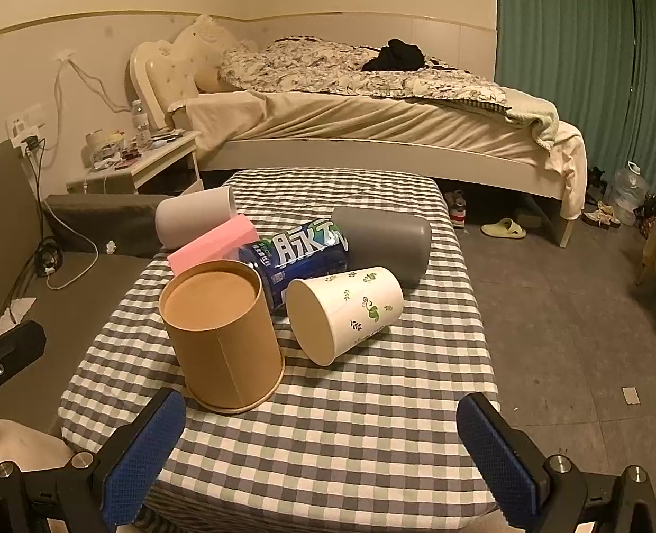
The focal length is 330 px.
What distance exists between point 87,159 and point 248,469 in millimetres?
1412

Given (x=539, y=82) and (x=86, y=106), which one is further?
(x=539, y=82)

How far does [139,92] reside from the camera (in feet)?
3.826

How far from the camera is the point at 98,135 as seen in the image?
0.962m

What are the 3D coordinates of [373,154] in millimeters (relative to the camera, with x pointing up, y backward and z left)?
(469, -1300, -190)

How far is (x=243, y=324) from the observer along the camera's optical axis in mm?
195

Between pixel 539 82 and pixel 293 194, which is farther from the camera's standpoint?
pixel 539 82

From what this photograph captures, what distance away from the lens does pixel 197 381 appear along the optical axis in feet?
0.694

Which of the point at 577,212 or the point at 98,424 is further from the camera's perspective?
the point at 577,212

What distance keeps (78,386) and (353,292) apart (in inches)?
10.83

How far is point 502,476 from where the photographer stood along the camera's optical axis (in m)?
0.065

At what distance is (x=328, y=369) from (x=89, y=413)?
0.222 m

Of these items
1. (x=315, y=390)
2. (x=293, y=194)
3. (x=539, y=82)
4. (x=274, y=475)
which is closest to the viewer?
(x=274, y=475)

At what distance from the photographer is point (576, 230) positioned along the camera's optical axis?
1526mm

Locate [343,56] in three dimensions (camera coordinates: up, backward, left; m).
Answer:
(1.255, -1.649, -0.093)

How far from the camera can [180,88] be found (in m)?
1.395

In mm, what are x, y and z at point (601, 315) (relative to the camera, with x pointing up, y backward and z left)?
(-165, -977, -1121)

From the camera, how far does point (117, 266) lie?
73.8cm

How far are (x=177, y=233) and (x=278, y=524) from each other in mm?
341

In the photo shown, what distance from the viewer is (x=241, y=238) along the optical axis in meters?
0.325

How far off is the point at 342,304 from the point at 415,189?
0.382m

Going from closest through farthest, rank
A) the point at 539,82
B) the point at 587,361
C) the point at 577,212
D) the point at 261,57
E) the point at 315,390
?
the point at 315,390, the point at 587,361, the point at 577,212, the point at 261,57, the point at 539,82

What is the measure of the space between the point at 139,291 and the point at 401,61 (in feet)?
6.212
